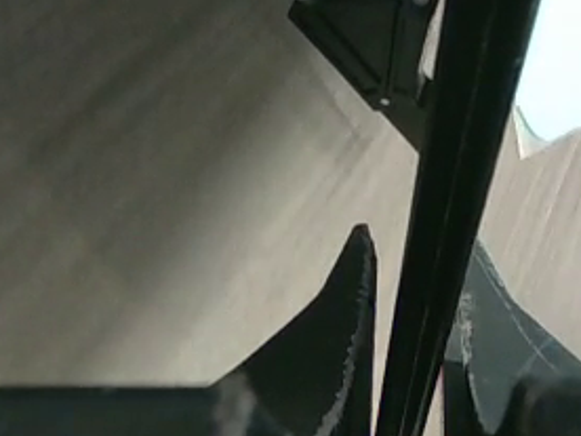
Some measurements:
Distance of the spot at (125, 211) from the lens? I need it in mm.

207 millimetres.

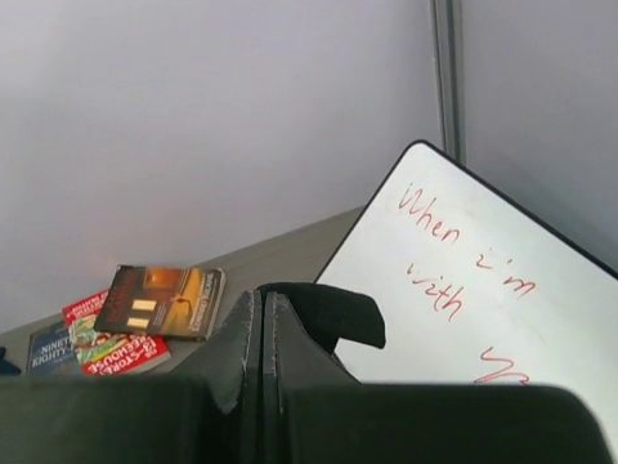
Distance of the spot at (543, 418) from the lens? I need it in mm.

34 millimetres.

